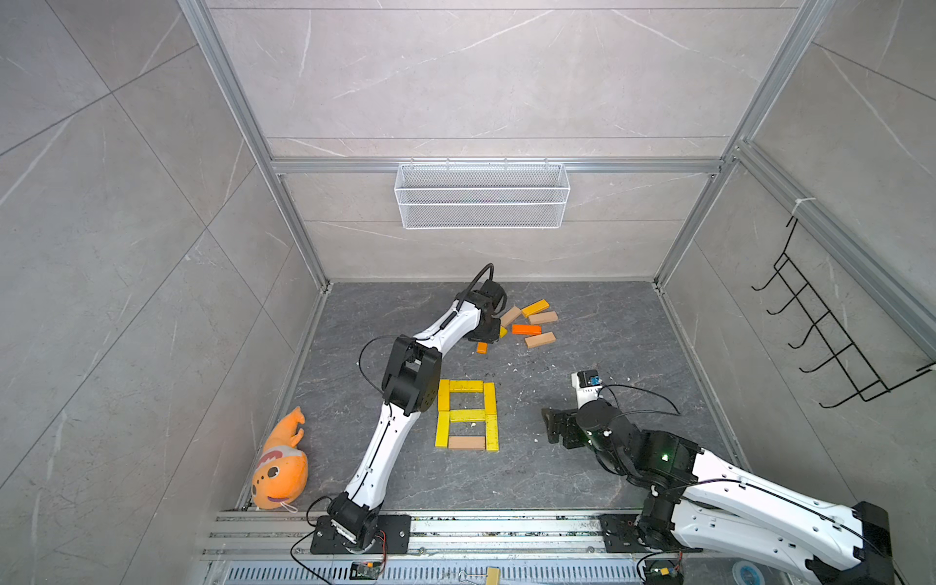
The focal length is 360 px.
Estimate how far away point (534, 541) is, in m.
0.747
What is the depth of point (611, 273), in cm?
125.4
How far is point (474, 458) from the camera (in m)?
0.858
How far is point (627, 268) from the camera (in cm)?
124.7
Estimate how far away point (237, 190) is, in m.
0.834
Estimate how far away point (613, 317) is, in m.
1.138
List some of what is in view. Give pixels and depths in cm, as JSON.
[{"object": "tan wooden block", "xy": [455, 442], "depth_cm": 86.9}, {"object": "lime yellow block short", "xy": [489, 388], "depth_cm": 96.0}, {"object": "lime yellow block long", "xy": [470, 415], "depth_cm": 91.2}, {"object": "tan wooden block", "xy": [544, 317], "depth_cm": 112.2}, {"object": "amber yellow block", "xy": [539, 305], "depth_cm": 115.4}, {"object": "aluminium base rail", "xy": [494, 548], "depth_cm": 74.5}]
